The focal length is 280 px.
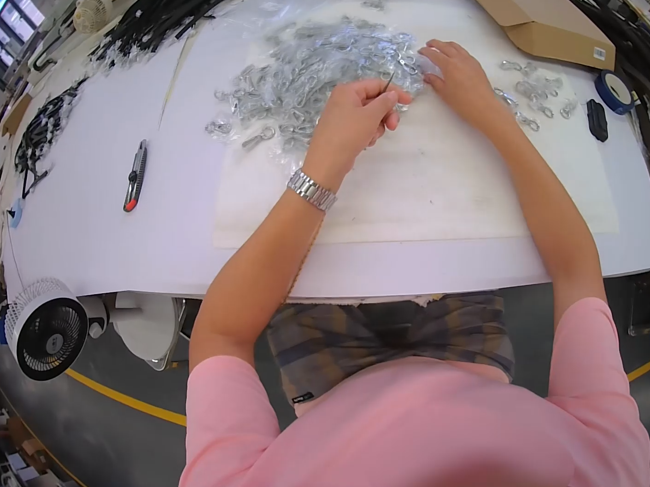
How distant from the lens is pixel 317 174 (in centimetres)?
28.5

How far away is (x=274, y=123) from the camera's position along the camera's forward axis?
1.411 feet

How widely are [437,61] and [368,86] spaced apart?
164 mm

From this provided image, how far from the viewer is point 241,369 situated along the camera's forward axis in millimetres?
276

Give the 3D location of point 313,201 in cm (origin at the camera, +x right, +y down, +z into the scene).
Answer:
(-1.2, -4.4, 29.4)

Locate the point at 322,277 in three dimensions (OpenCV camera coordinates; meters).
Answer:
(-0.004, 0.046, 0.383)

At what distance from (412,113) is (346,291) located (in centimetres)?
29.3

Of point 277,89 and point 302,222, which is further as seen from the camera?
point 277,89

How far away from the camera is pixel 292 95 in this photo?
409 mm

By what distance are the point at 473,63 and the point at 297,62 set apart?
0.288m

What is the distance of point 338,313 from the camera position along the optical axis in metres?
0.545

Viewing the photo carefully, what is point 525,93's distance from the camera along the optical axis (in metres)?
0.377

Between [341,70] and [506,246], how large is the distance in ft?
1.171

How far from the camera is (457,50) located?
351mm

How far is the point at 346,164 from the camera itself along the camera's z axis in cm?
29.7

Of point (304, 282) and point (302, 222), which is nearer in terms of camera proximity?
point (302, 222)

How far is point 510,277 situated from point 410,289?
0.146 m

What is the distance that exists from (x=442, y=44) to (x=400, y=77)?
114mm

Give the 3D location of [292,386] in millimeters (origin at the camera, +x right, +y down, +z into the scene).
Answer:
(-69, 273, 490)

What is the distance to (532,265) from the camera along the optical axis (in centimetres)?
32.4
